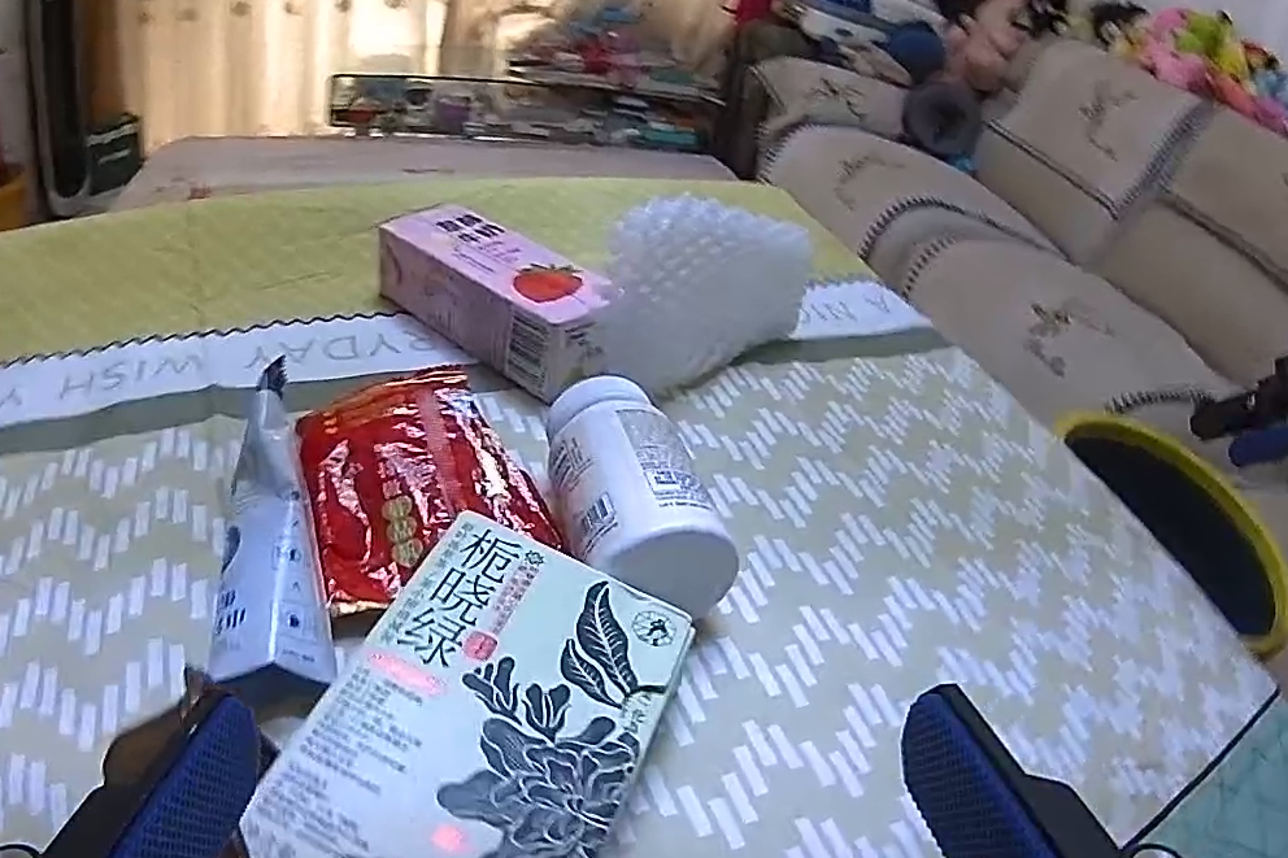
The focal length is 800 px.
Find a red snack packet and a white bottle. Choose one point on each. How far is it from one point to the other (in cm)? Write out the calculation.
Red snack packet: pixel (394, 461), depth ≈ 26.8 cm
White bottle: pixel (631, 501), depth ≈ 22.6 cm
Offset across the image ≈ 7.8 cm
Depth offset = 26.8 - 22.6 = 4.2 cm
Total distance = sqrt(offset across the image^2 + depth offset^2) = sqrt(7.8^2 + 4.2^2) = 8.9 cm
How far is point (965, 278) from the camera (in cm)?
134.5
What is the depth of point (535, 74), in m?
2.43
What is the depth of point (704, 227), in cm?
32.3
